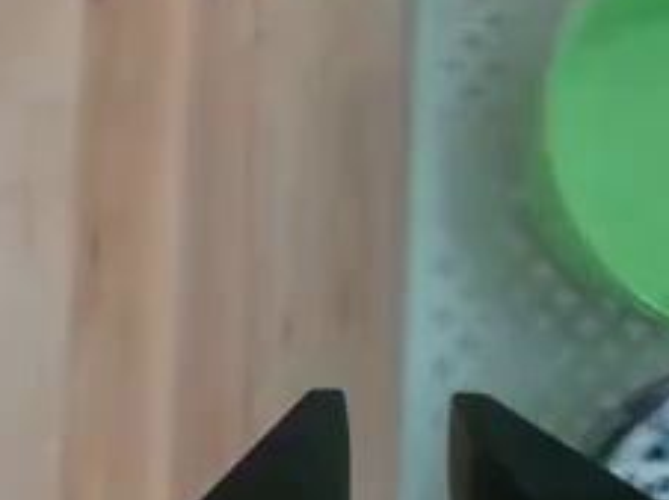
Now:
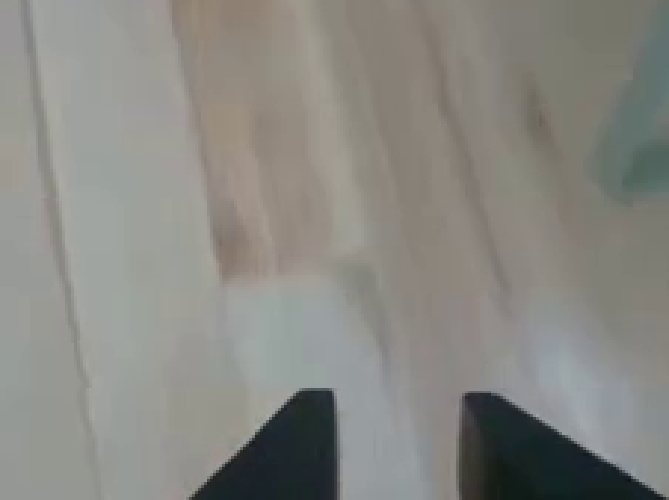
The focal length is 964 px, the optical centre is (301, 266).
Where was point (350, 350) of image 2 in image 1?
out of view
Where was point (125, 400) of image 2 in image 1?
out of view
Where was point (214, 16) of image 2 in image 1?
[101, 362]
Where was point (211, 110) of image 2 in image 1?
[81, 439]
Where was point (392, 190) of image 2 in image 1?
out of view
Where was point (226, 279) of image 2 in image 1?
out of view
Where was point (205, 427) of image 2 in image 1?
out of view
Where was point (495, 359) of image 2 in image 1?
out of view
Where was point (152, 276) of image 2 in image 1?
out of view
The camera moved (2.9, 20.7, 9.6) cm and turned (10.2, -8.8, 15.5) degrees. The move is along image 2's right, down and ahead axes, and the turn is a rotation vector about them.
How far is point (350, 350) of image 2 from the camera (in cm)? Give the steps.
Same point in image 1: out of view, so can't triangulate
Depth ≈ 27.3 cm
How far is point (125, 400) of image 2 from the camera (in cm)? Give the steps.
Same point in image 1: out of view, so can't triangulate
Depth ≈ 27.2 cm
